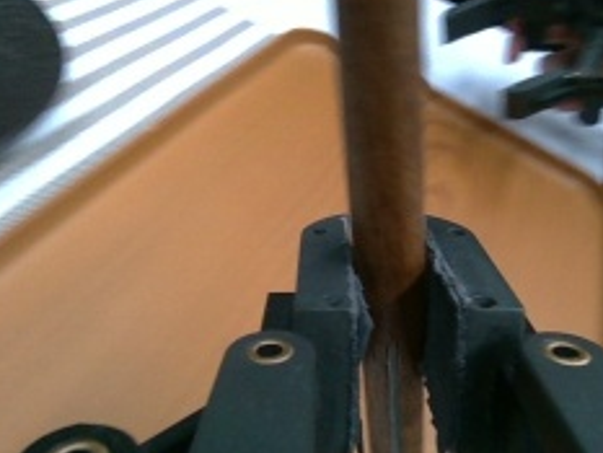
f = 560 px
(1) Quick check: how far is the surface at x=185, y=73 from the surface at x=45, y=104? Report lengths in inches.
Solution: 4.2 in.
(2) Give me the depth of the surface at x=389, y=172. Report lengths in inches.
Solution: 3.2 in.
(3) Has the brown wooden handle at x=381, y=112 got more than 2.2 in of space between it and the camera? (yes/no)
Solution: Yes.
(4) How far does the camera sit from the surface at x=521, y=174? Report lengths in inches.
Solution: 15.1 in.
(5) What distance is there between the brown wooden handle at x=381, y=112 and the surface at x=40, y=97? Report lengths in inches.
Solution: 9.5 in.
